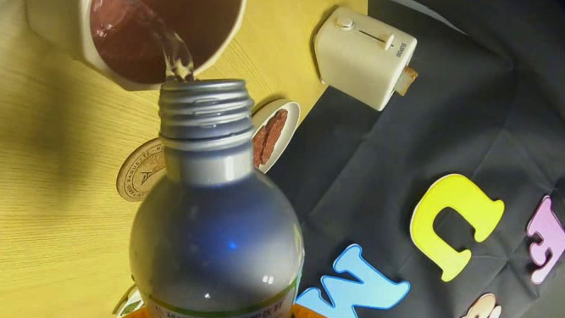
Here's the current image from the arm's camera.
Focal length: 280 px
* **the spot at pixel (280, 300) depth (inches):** 3.3
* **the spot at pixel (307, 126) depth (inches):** 30.4
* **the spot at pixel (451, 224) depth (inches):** 27.5
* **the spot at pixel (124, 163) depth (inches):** 11.5
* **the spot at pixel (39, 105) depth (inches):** 6.3
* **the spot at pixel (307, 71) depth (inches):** 21.6
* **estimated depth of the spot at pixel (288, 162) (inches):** 30.3
